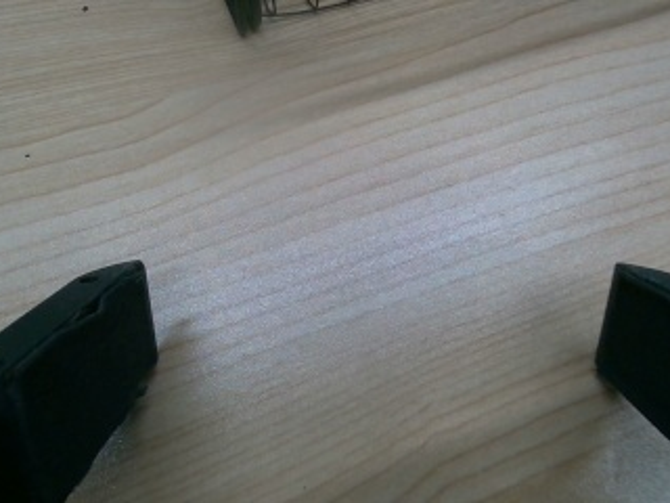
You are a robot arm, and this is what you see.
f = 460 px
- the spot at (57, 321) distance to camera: 61 mm.
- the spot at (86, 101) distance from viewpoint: 128 mm.
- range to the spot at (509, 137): 124 mm.
